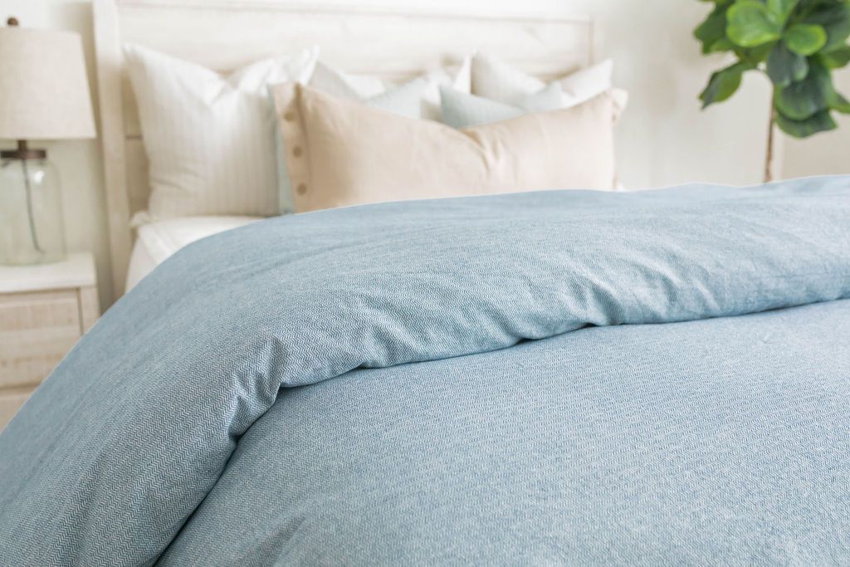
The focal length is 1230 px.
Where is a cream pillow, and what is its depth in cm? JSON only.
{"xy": [437, 152], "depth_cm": 318.2}
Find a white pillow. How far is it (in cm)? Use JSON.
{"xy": [211, 132], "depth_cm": 337.3}
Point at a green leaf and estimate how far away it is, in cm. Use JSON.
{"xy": [806, 124], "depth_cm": 391.5}
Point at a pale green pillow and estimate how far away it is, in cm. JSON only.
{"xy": [494, 109], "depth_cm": 348.7}
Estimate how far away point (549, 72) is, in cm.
401.1
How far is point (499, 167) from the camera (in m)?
3.238
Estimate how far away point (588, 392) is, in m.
1.900
